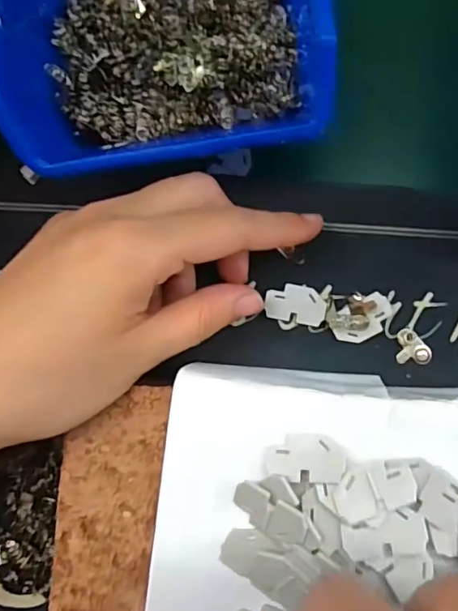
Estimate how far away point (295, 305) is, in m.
0.215
